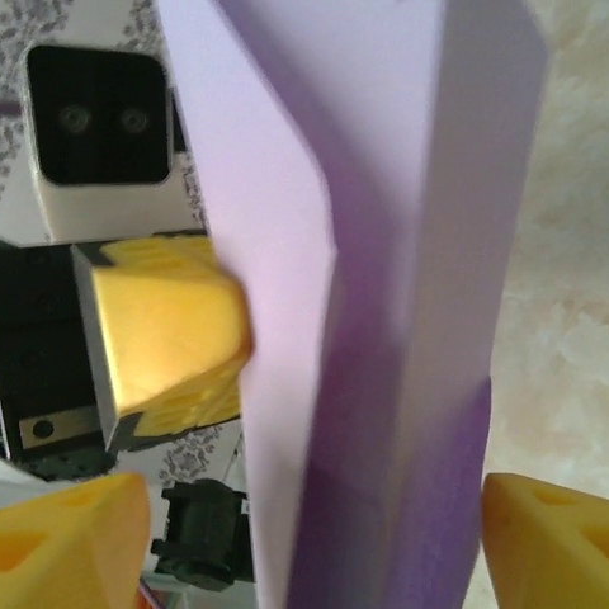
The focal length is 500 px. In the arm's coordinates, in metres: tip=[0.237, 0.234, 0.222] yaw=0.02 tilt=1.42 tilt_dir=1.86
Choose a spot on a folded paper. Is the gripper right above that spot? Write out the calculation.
Folded paper: pixel (388, 254)
Spot straight below the gripper: (315, 498)
Error right in the picture: about 0.047 m
Error up in the picture: about 0.012 m
Picture right, in the arm's axes = (cos(yaw), sin(yaw)) = (cos(0.02), sin(0.02)) = (1.000, 0.020)
Picture up, in the arm's axes = (-sin(yaw), cos(yaw)) = (-0.020, 1.000)
Move = error right * picture right + error up * picture up = 0.047 * (1.000, 0.020) + 0.012 * (-0.020, 1.000) = (0.047, 0.013) m
Target = tip + move = (0.237, 0.234) + (0.047, 0.013) = (0.284, 0.247) m
Distance to move = sqrt(0.047^2 + 0.013^2) = 0.049 m
Lined up (within 0.02 m)? 0.049 >= 0.02, so no
